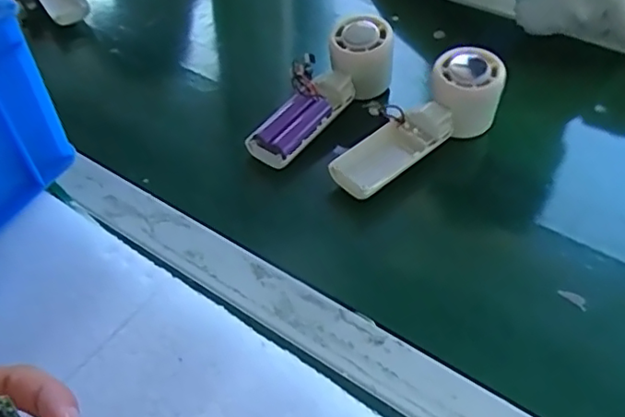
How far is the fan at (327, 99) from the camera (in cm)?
51.1
